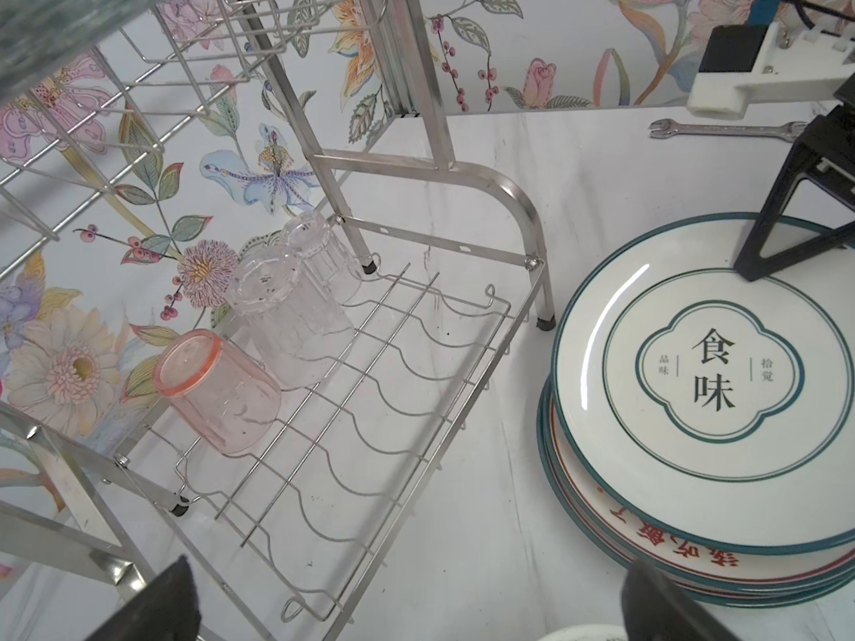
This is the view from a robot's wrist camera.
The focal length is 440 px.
Q1. As the camera sees it, are both 'the gripper isn't right of the pink translucent plastic tumbler' and 'the pink translucent plastic tumbler isn't left of the gripper' true?
A1. No

Q2. Would swinging the camera left bring the white dark-rimmed plate seen at [746, 400] closer to the middle of the image?
A2. No

Q3. Compared with panning right, does panning the camera left carry less or more chance of the pink translucent plastic tumbler blocking the middle of the view?
A3. More

